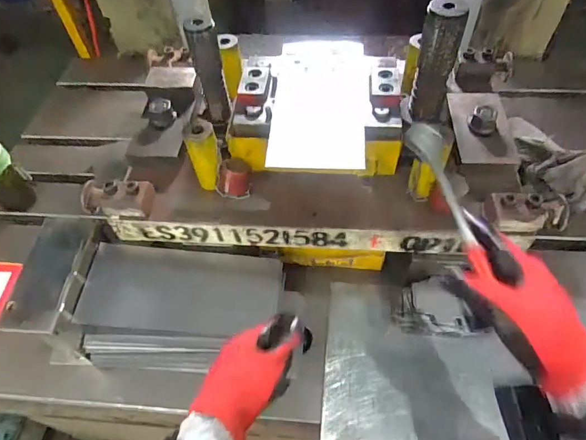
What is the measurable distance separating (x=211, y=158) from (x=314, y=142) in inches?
5.46

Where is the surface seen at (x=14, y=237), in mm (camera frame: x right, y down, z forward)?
(-514, 33, 768)

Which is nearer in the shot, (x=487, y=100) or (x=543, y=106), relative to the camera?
(x=487, y=100)

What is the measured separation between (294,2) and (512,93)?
159.7 cm

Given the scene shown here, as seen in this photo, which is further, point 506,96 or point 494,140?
point 506,96

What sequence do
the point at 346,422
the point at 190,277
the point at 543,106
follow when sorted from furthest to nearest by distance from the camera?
the point at 543,106
the point at 190,277
the point at 346,422

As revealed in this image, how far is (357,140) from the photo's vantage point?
1.731ft

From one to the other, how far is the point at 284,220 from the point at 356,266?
0.473 feet

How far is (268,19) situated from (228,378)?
7.276ft

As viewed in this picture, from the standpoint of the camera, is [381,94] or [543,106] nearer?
[381,94]

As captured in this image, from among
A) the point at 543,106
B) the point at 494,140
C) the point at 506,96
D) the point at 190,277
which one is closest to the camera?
the point at 494,140

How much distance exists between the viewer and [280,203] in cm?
57.5

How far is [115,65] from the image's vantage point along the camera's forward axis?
1269 millimetres

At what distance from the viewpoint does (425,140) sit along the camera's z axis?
414 mm

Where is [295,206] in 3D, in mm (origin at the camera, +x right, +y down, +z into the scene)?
(4, -17, 568)

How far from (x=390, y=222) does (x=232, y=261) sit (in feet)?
0.901

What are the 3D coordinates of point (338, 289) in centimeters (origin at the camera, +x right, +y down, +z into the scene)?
(7.0, 10.7, 63.5)

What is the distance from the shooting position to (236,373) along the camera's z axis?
0.378 m

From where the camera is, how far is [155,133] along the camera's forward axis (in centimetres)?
64.8

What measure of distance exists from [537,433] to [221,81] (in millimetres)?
543

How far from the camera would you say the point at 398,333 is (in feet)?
1.904

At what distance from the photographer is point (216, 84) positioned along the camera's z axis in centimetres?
59.2

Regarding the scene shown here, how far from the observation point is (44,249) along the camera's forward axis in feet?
1.761
